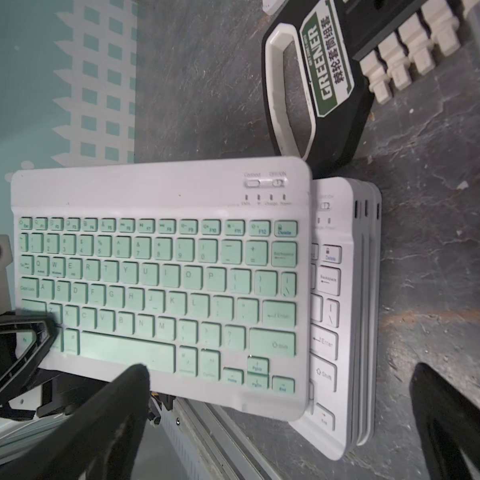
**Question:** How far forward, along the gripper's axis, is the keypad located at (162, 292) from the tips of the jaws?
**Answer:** 8.4 cm

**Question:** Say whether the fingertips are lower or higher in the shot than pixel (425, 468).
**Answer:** higher

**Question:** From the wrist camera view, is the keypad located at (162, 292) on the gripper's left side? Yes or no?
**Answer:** yes

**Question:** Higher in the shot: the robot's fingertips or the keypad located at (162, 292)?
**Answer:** the keypad located at (162, 292)

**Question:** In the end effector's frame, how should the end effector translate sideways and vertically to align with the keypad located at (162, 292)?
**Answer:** left 8.1 cm, down 2.8 cm

